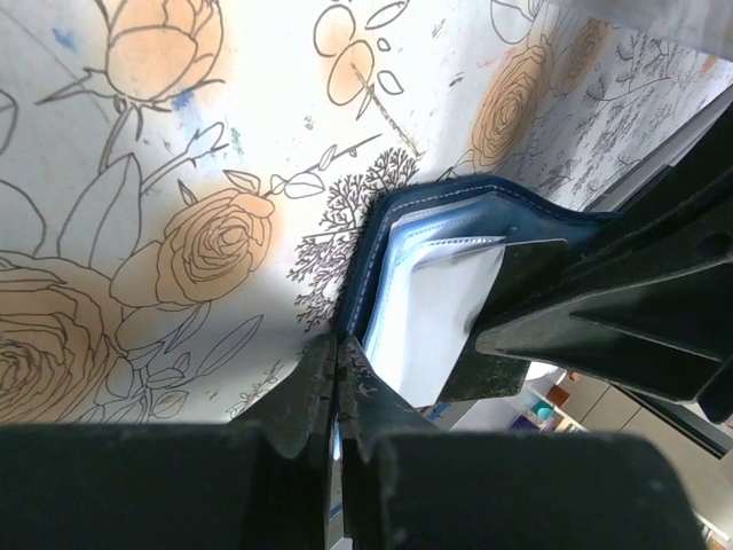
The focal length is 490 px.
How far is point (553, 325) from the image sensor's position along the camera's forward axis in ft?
0.579

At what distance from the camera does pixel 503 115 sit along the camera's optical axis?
0.504 ft

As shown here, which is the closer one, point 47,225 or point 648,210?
point 47,225

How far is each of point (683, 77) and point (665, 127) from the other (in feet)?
0.168

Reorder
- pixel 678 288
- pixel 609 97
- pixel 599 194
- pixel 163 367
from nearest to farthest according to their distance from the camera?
1. pixel 163 367
2. pixel 678 288
3. pixel 609 97
4. pixel 599 194

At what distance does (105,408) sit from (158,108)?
0.062 metres

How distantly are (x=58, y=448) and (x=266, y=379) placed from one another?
107 millimetres

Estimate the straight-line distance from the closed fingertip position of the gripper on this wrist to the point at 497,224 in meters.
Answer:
0.066

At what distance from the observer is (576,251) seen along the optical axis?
6.82 inches

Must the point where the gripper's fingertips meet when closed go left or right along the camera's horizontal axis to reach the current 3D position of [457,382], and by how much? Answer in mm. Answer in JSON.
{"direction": "right", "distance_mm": 46}

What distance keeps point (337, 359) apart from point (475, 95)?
8.0 cm

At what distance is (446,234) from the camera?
15.0cm

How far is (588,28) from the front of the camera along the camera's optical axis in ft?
0.537

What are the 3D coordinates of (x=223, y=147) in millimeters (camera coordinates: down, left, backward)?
(-22, 25, -83)

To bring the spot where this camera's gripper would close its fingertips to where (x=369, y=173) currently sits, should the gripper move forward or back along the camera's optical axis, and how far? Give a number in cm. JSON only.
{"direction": "back", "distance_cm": 3.0}

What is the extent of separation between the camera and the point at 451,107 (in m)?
0.129

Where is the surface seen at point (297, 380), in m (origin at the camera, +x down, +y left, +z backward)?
(0.022, 0.014, -0.101)

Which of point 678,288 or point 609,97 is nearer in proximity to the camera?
point 678,288

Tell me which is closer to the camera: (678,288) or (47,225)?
(47,225)

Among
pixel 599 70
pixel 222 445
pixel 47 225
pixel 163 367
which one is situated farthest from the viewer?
pixel 599 70

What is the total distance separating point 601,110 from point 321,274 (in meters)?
0.165

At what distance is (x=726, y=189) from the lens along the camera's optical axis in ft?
0.497

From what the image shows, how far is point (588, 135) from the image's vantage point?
228 mm

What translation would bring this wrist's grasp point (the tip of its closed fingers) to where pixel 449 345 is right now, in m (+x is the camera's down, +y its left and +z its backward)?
(0.005, -0.040, -0.033)

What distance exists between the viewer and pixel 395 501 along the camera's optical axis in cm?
3.1

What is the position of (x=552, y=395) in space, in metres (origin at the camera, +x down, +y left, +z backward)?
(0.204, -0.313, -0.842)

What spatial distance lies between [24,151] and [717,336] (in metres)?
0.191
